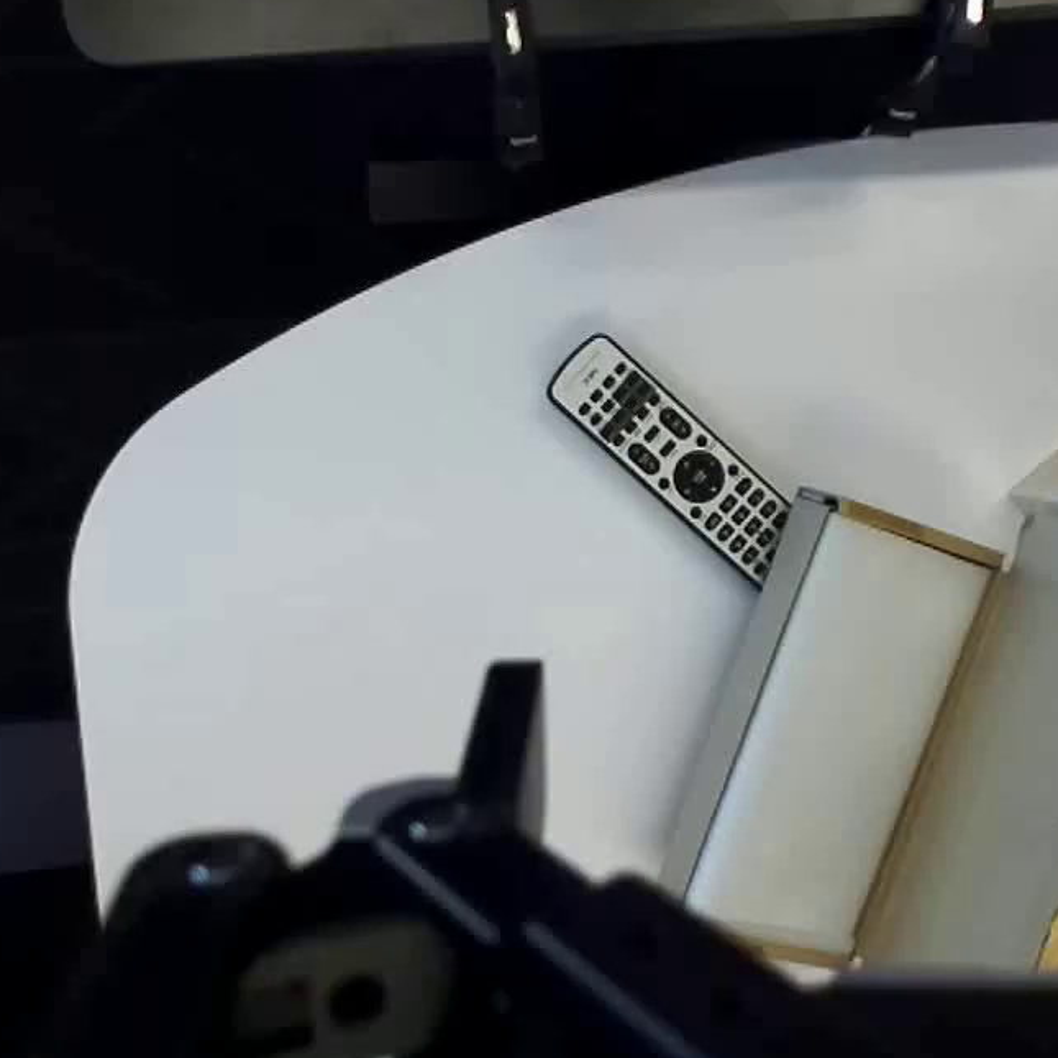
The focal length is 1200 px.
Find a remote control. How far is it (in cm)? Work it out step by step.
Position in the image: (606, 389)
Opposite edges: (567, 358), (775, 545)
Span in the image = √((775 - 567)² + (545 - 358)²) = 280 px
Physical span ≈ 16.3 cm
Distance from the camera = focal length · physical span / span in the image = 1200 · 16.3 / 280 = 69.9 cm
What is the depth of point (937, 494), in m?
0.733
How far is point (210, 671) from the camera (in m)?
0.709
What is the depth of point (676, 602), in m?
0.728
